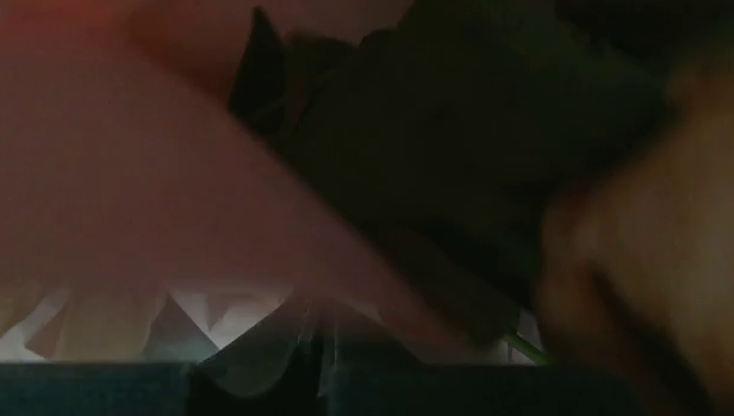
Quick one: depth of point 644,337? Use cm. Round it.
8 cm

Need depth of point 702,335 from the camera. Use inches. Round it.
3 in

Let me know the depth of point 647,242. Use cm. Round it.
8 cm

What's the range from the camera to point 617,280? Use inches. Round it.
3 in

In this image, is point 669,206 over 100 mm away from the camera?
no

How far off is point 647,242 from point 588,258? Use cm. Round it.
1 cm

